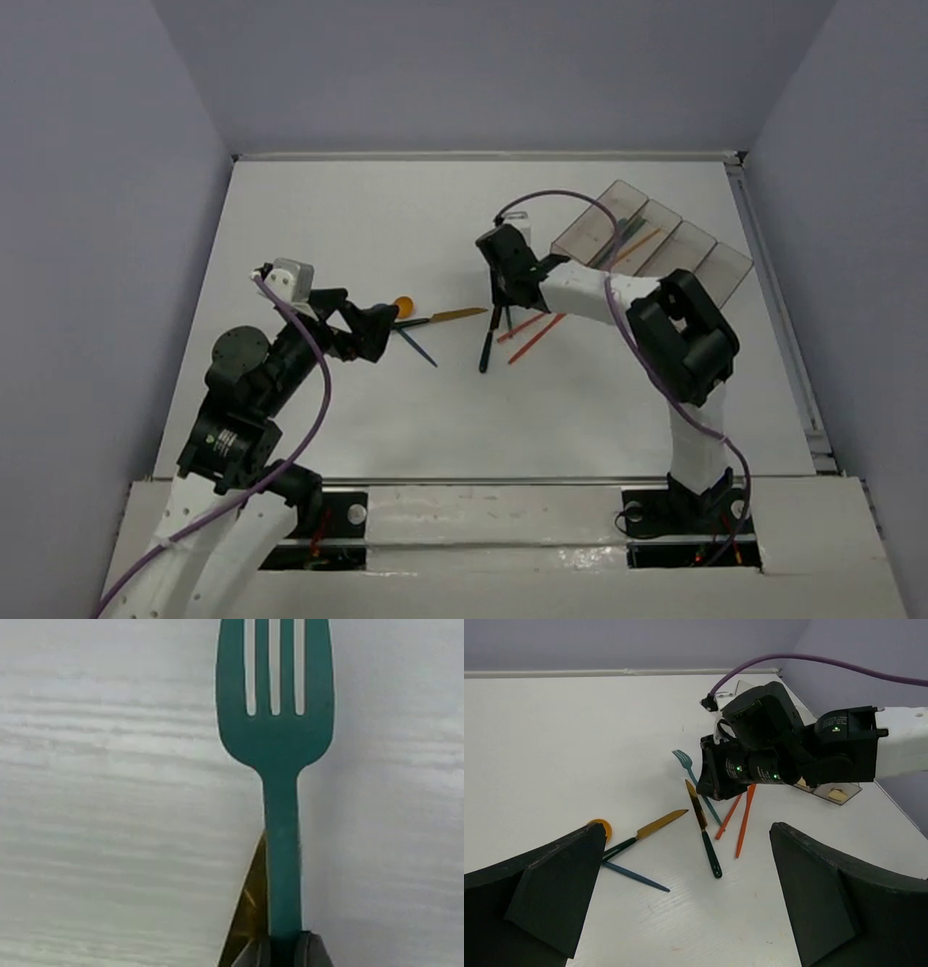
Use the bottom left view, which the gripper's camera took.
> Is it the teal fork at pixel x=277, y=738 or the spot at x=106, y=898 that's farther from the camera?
the spot at x=106, y=898
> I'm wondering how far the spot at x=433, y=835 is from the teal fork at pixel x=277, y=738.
51 mm
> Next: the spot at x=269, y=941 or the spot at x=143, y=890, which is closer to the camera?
the spot at x=269, y=941
